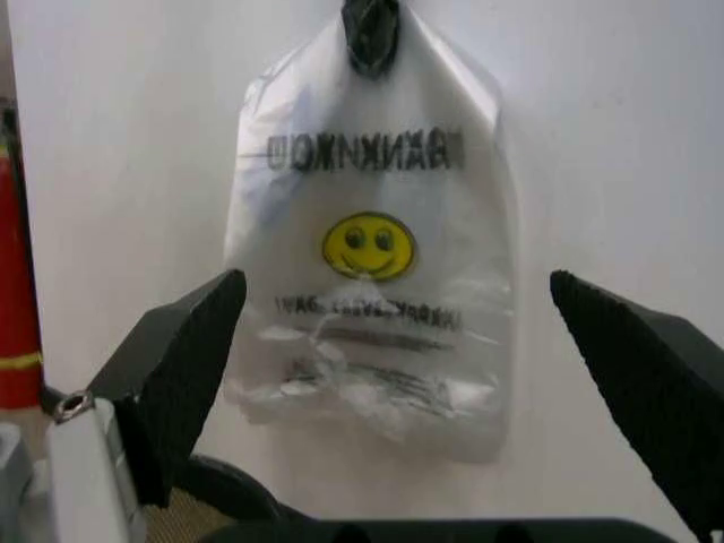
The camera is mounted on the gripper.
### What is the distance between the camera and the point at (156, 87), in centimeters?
Roughly 57.5 cm

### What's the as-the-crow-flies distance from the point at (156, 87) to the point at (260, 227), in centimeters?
Roughly 32.7 cm

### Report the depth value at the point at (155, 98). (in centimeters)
Roughly 57.7 cm

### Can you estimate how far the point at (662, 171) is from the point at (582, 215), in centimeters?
Roughly 6.7 cm

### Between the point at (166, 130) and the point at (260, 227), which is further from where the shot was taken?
The point at (166, 130)

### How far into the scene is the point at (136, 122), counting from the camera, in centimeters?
Roughly 60.2 cm

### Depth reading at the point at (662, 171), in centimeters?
Roughly 32.3 cm

